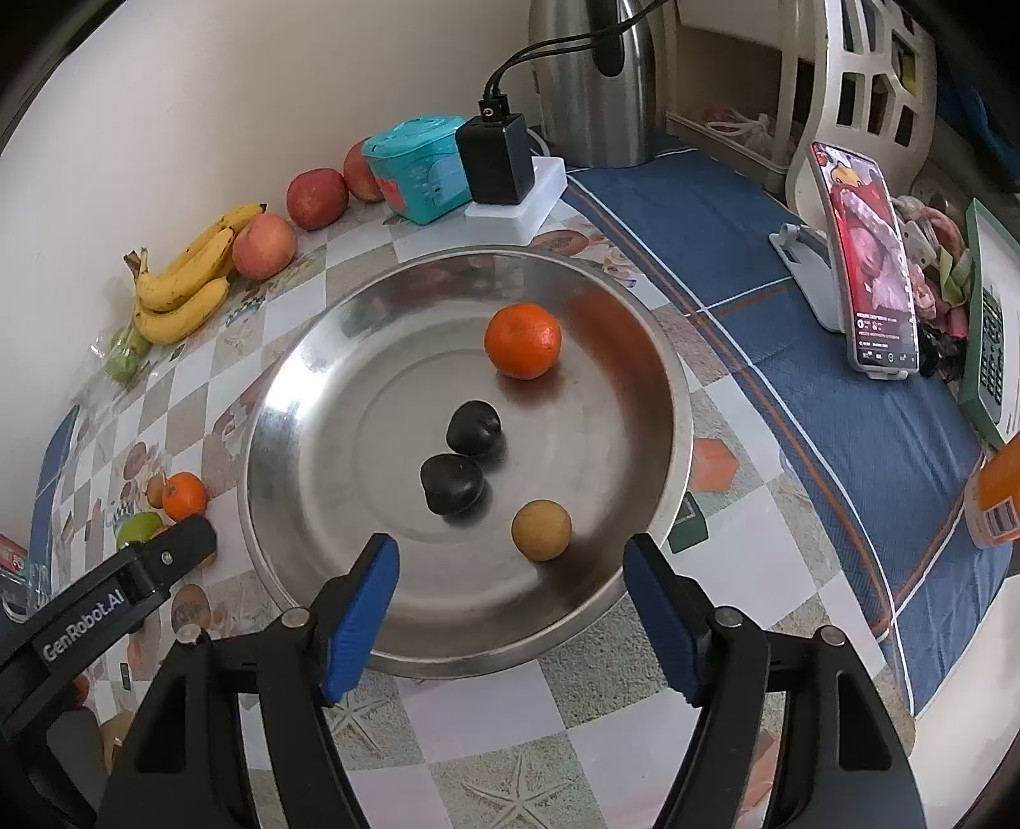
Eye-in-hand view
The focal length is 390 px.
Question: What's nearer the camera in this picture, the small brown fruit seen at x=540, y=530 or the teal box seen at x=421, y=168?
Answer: the small brown fruit

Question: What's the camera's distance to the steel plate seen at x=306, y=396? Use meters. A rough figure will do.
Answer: 0.22 meters

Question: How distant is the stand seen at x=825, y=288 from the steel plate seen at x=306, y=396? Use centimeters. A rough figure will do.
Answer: 37 centimeters

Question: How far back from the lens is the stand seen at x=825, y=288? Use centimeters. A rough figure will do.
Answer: 20 centimeters

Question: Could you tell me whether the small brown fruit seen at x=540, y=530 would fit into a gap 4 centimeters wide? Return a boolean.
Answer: true

